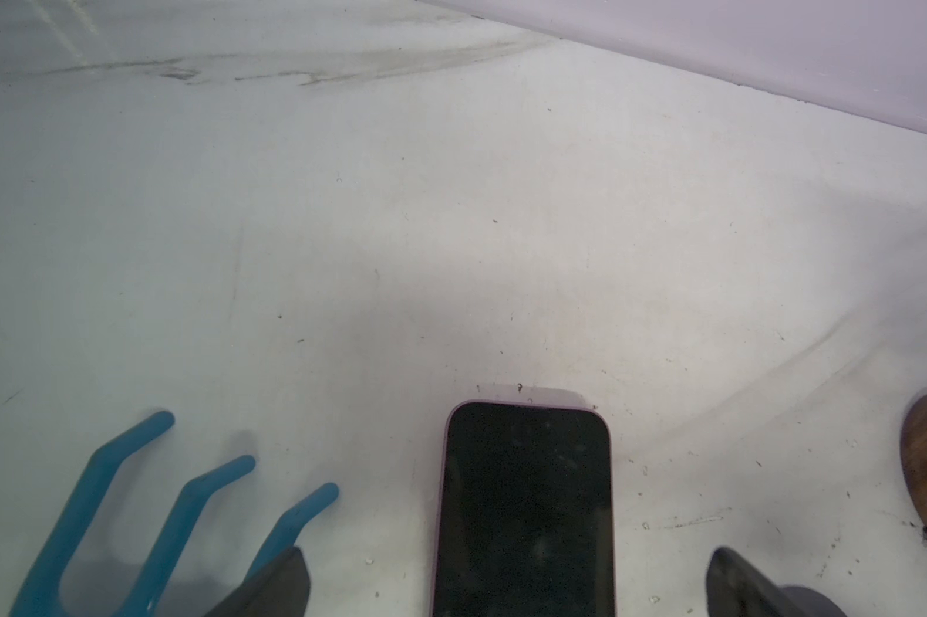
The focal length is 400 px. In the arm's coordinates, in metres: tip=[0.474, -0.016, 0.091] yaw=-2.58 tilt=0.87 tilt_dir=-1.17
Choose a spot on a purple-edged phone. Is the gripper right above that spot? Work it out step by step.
Purple-edged phone: pixel (522, 612)
Where the gripper would land: (483, 551)
Offset right in the picture ≈ 0.015 m
Offset up in the picture ≈ -0.019 m
Picture right, in the arm's axes = (cos(yaw), sin(yaw)) = (cos(-2.58), sin(-2.58)) = (-0.846, -0.533)
Picture up, in the arm's axes = (-sin(yaw), cos(yaw)) = (0.533, -0.846)
Move = offset right × picture right + offset up × picture up = 0.015 × (-0.846, -0.533) + (-0.019) × (0.533, -0.846) = (-0.023, 0.008) m
Goal = tip + move = (0.474, -0.016) + (-0.023, 0.008) = (0.451, -0.008) m
Length of the move = √((-0.023)² + 0.008²) = 0.024 m
Lined up (within 0.02 m)? 0.024 ≥ 0.02, so no
